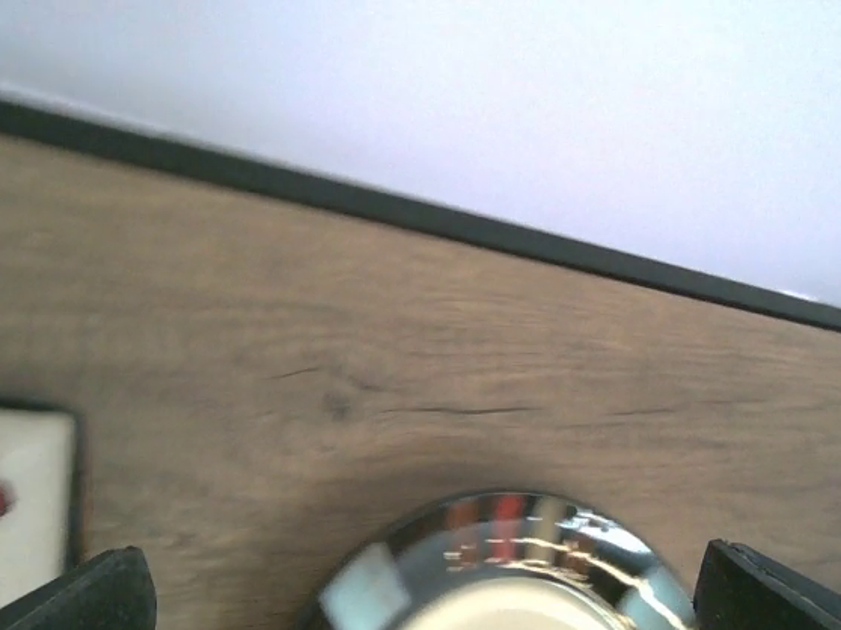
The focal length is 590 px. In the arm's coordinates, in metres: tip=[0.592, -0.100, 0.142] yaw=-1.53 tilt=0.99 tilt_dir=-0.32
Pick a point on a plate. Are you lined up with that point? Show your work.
Plate: at (501, 606)
Spot straight below the gripper: (244, 622)
Offset right in the image ~ 0.092 m
Offset up in the image ~ 0.007 m
Image right, in the arm's axes = (cos(yaw), sin(yaw)) = (cos(-1.53), sin(-1.53)) = (0.041, -0.999)
Image up, in the arm's axes = (-sin(yaw), cos(yaw)) = (0.999, 0.041)
Move = offset right * image right + offset up * image up = 0.092 * (0.041, -0.999) + 0.007 * (0.999, 0.041) = (0.011, -0.092) m
New position = tip + move = (0.592, -0.100) + (0.011, -0.092) = (0.603, -0.192) m
Length of the move = sqrt(0.011**2 + (-0.092)**2) = 0.093 m
Lined up (within 0.02 m)? 0.093 >= 0.02, so no
